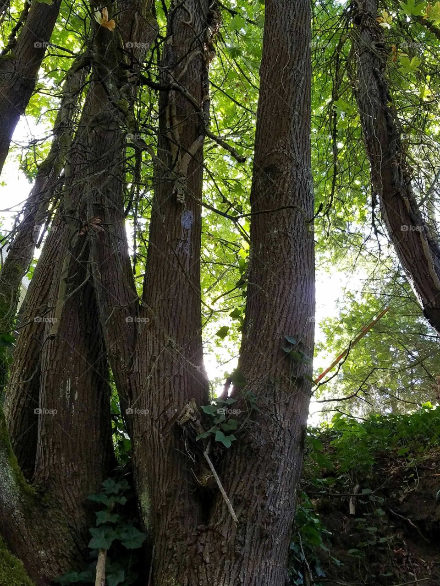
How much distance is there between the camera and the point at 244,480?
1.99 metres

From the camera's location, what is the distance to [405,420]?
3498mm

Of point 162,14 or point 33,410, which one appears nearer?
point 33,410

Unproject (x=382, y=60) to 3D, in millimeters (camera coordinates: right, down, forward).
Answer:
(1273, -1823, 3451)

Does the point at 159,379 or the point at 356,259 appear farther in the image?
the point at 356,259

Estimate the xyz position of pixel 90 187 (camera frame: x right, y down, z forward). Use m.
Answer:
(-0.64, -0.52, 2.16)

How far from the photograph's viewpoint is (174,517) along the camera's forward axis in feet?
6.56

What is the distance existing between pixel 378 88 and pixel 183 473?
3171 millimetres

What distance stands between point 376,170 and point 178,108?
156 cm

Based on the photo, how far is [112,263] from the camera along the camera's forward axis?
8.48ft

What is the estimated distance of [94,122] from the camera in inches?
106

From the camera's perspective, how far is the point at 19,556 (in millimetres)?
1970

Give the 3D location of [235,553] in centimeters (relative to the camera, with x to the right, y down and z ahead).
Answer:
(7, 110, 185)

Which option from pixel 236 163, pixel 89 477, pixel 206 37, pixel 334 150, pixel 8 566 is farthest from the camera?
pixel 236 163

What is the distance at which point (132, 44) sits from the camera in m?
3.03

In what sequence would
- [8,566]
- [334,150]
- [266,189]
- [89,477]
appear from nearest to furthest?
[8,566] → [89,477] → [266,189] → [334,150]

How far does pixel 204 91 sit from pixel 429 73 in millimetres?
1821

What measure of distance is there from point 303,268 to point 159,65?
141 cm

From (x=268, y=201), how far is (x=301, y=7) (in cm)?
174

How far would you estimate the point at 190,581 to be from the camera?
5.95 ft

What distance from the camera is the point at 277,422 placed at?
2107 millimetres

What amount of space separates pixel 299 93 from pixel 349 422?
257 cm

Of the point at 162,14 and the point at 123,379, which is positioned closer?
the point at 123,379
